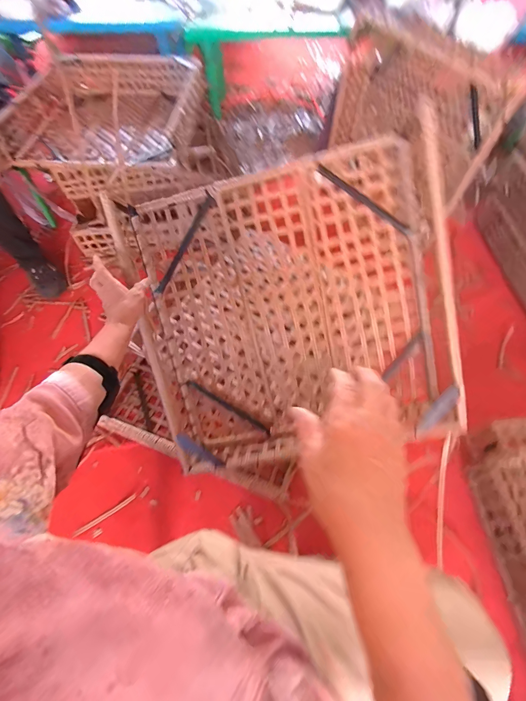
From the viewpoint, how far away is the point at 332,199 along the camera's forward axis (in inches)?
27.55

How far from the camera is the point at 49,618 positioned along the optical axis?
0.18 metres

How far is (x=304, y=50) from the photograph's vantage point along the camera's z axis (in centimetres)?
213.2

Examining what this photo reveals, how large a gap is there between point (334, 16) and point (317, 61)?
2.611ft

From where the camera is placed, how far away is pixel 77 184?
1206mm

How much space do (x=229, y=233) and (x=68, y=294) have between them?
0.85 metres

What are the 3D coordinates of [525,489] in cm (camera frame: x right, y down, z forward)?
(65.9, 34.8, 77.3)

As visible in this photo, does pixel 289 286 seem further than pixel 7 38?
No

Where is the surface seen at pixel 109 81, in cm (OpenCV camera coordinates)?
(-66.7, -117.2, 134.1)

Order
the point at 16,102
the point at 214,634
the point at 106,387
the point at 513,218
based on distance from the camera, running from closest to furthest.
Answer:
1. the point at 214,634
2. the point at 106,387
3. the point at 16,102
4. the point at 513,218

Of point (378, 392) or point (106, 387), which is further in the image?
point (106, 387)

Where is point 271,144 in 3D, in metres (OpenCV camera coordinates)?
(0.047, -1.164, 1.741)

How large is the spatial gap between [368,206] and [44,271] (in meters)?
1.18

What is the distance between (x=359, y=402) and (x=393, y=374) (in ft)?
1.90

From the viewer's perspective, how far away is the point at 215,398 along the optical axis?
2.821 feet

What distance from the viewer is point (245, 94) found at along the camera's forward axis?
1.80 meters

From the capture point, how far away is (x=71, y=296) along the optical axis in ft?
4.01

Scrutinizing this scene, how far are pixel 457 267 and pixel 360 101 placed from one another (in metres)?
0.84

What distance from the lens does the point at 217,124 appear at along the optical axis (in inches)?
65.21

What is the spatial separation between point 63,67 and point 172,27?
50.6cm

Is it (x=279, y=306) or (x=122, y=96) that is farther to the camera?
(x=122, y=96)

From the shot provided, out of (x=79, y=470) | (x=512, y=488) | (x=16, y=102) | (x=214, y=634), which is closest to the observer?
(x=214, y=634)

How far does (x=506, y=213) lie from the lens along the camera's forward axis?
1311 millimetres
